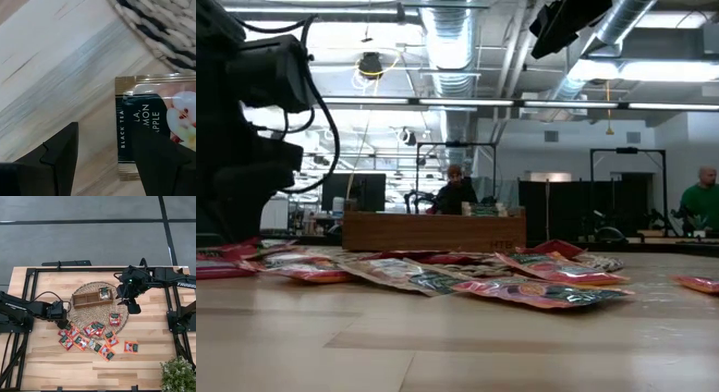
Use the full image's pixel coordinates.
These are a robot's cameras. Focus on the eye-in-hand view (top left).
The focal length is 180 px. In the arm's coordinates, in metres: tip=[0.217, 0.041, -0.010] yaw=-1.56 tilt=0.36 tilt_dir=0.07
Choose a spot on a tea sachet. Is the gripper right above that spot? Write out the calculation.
Tea sachet: at (186, 128)
Going straight down, the gripper lands at: (105, 130)
Error right in the image: about 0.047 m
Error up in the image: about 0.002 m
Image right, in the arm's axes = (cos(yaw), sin(yaw)) = (cos(-1.56), sin(-1.56)) = (0.011, -1.000)
Image up, in the arm's axes = (-sin(yaw), cos(yaw)) = (1.000, 0.011)
Move = error right * image right + error up * image up = 0.047 * (0.011, -1.000) + 0.002 * (1.000, 0.011) = (0.003, -0.047) m
New position = tip + move = (0.217, 0.041) + (0.003, -0.047) = (0.220, -0.006) m
Length of the move = sqrt(0.003^2 + (-0.047)^2) = 0.047 m
Lined up (within 0.02 m)? 0.047 >= 0.02, so no
